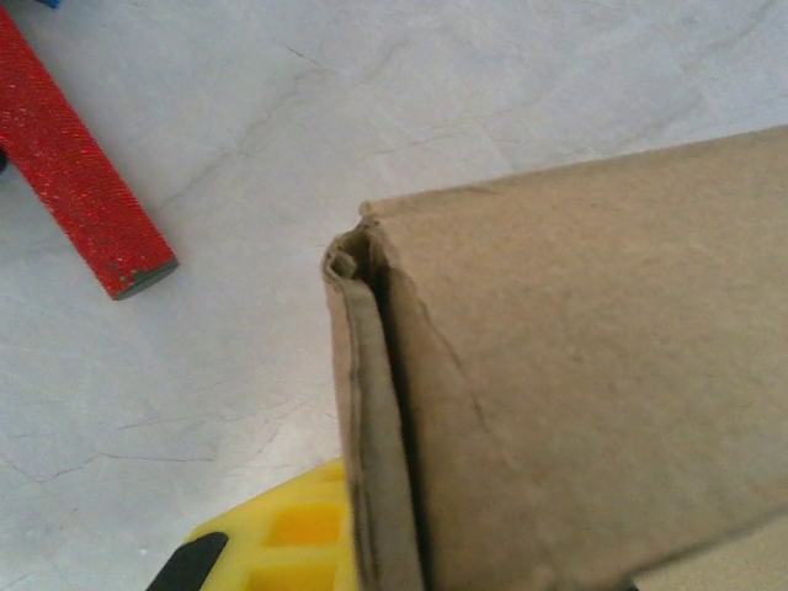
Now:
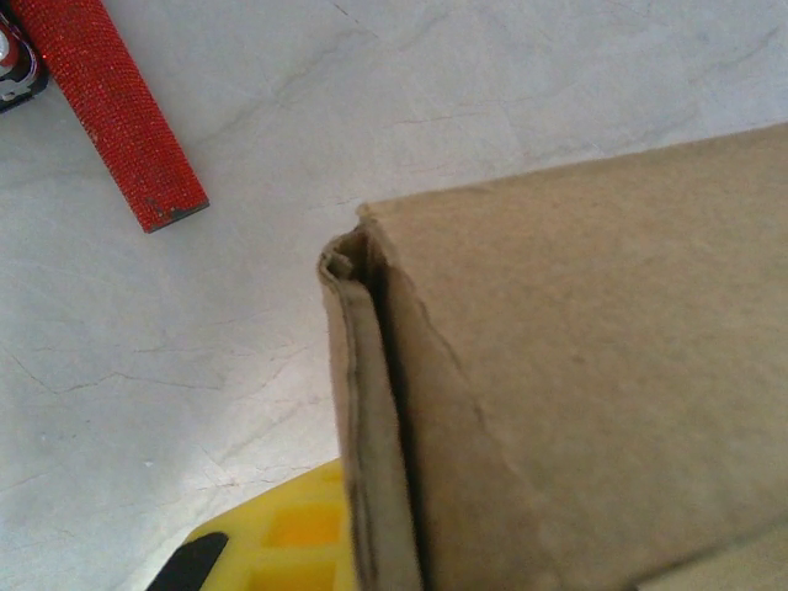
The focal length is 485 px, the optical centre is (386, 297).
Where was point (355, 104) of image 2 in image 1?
[322, 142]
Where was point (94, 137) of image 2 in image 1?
[51, 207]
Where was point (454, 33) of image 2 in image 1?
[418, 58]
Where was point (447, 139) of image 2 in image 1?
[426, 164]
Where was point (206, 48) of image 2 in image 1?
[164, 110]
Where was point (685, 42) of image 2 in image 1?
[670, 29]
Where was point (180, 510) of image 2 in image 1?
out of view
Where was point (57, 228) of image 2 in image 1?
[30, 307]
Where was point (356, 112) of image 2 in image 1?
[325, 150]
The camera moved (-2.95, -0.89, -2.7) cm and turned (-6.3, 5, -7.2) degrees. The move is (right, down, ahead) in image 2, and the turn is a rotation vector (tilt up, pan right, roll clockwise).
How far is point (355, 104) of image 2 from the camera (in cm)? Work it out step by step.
Match in image 1: (322, 142)
Lens distortion: small
Without the rotation = (322, 142) rotated by (6.3, -5, 7.2) degrees = (299, 68)
Shift in x = 299 − 355 = -56 px
Pixels from centre = 299 − 386 = -87 px
Depth = (focal length × move right − pixels from centre × move ahead) ÷ shift = (485 × (-2.95) − (-87) × (-2.7)) ÷ (-56) = (-1430.75 − 234.9) ÷ (-56) = -1665.65 ÷ (-56) = 29.7 cm
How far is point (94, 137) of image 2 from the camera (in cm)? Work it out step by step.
Match in image 1: (51, 207)
Lens distortion: small
Without the rotation = (51, 207) rotated by (6.3, -5, 7.2) degrees = (-9, 93)
Shift in x = -9 − 94 = -103 px
Pixels from centre = -9 − 386 = -395 px
Depth = (focal length × move right − pixels from centre × move ahead) ÷ shift = (485 × (-2.95) − (-395) × (-2.7)) ÷ (-103) = (-1430.75 − 1066.5) ÷ (-103) = -2497.25 ÷ (-103) = 24.2 cm
